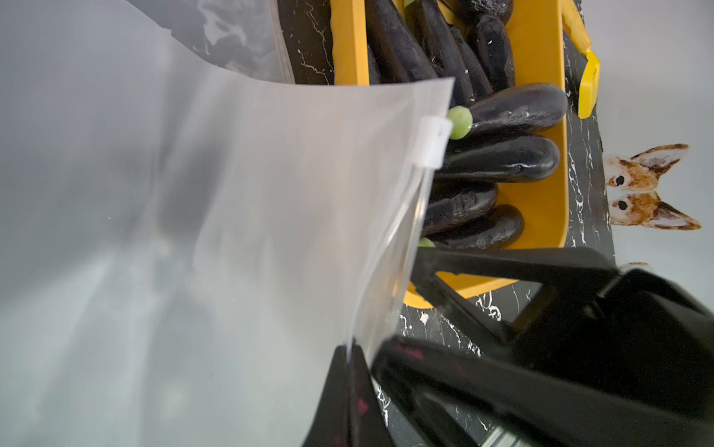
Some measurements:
1. From where this photo was taken, how far away is the point at (70, 404)? Report lengths in m.
0.136 m.
2. From where this photo was taken, how far away is the point at (637, 147)? Report lengths in m.
0.458 m.
3. From where this photo was taken, how far away is the point at (335, 60)? Report lengths in m.
0.200 m.
4. From where this photo was taken, how far away is the point at (83, 15)? Report lengths in m.
0.139 m.
5. From where this photo was taken, how far away is the point at (59, 384)? Report lengths in m.
0.134 m.
6. From where this photo was taken, how far away is the point at (165, 371)? Report lengths in m.
0.153 m.
